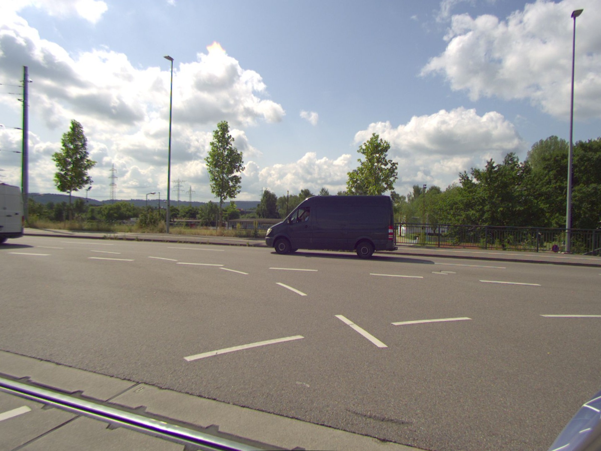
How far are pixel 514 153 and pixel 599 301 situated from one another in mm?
45143

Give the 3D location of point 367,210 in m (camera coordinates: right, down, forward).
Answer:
(2.81, -0.61, 15.73)

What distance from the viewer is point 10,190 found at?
609 inches

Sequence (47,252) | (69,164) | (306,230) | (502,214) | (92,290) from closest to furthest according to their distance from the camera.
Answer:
(92,290) < (47,252) < (306,230) < (69,164) < (502,214)

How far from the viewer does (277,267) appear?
37.7ft

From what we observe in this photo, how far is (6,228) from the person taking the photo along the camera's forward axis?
1541cm

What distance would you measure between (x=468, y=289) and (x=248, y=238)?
675 inches

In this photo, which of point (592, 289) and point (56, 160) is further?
point (56, 160)

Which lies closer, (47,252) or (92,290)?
(92,290)

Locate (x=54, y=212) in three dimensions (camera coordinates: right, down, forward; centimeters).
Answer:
(-2091, -103, 3145)

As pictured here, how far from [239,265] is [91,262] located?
4382 millimetres

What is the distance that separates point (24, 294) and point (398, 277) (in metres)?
8.41

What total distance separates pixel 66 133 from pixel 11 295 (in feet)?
88.7

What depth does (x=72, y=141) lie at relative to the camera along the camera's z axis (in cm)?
2887

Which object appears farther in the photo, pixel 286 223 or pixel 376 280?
pixel 286 223

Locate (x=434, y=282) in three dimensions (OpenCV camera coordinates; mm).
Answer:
(3421, 1397, 9566)

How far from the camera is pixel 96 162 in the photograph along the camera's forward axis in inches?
1179

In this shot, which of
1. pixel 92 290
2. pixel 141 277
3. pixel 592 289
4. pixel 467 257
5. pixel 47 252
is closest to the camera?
pixel 92 290

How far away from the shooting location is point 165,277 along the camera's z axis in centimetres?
891

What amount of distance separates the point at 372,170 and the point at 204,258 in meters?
14.6

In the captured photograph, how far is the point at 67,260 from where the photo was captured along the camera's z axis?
1138 cm

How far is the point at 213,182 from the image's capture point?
2691cm

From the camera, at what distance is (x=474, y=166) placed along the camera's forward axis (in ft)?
153
